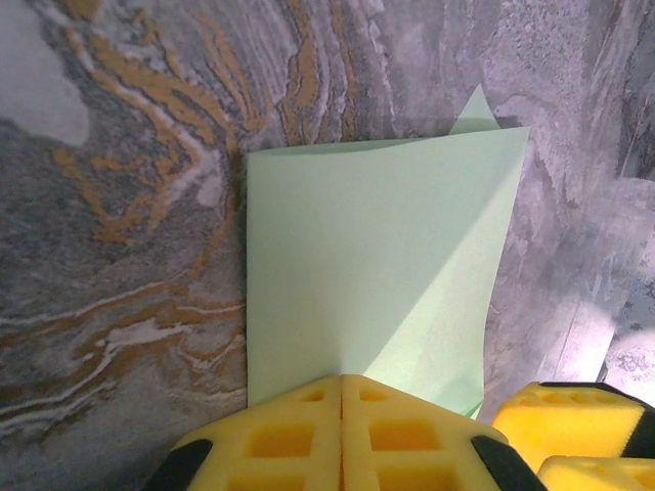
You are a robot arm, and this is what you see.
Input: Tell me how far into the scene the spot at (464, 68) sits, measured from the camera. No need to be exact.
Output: ~9 cm.
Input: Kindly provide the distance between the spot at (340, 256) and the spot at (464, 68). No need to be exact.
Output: ~5 cm.
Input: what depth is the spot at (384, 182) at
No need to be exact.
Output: ~8 cm.
